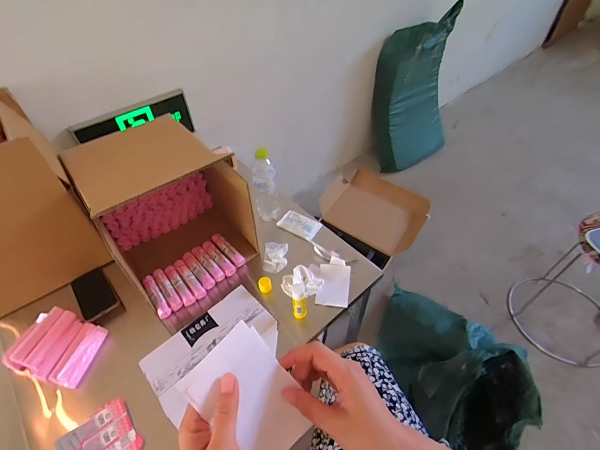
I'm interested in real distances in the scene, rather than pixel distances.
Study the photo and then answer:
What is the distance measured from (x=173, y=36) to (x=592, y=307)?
6.905 ft

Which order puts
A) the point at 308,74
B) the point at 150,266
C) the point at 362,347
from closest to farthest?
1. the point at 362,347
2. the point at 150,266
3. the point at 308,74

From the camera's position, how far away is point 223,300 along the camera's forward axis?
0.80m

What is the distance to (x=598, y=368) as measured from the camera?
1.15 m

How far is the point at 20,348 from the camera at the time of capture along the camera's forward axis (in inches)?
26.79

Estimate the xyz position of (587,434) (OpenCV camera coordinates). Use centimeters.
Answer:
(91.8, 66.8, 101.4)

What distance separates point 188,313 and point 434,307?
0.80m

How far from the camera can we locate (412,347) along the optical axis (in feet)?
3.21

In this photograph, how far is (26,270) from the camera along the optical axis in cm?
75.6

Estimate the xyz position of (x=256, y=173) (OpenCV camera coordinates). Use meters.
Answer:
(-0.122, -0.144, 0.891)

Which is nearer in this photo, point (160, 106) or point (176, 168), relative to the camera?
point (176, 168)

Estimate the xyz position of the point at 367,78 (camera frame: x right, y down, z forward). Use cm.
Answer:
(38.1, -83.1, 179.7)

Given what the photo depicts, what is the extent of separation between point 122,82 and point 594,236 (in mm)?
1518

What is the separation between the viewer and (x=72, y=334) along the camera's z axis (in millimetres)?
718

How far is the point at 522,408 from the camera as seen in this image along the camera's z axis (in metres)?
0.82

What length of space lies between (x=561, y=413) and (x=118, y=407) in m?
1.32

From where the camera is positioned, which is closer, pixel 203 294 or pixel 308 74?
pixel 203 294

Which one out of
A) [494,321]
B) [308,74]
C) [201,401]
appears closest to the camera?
[201,401]

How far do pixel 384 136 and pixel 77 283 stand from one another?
5.630ft

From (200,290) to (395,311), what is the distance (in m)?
0.77

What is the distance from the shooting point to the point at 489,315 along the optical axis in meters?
1.40

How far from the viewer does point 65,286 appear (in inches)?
32.59

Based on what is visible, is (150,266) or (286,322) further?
(150,266)
